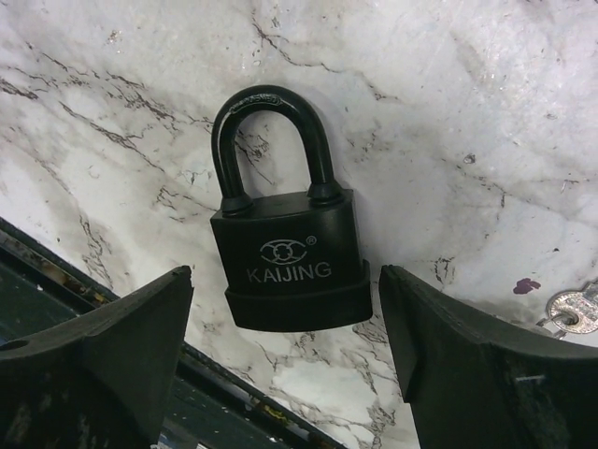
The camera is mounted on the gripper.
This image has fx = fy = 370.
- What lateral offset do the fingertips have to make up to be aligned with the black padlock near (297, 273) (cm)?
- right by 0.4 cm
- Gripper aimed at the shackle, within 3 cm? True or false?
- false
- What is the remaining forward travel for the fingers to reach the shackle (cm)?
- 2.6 cm
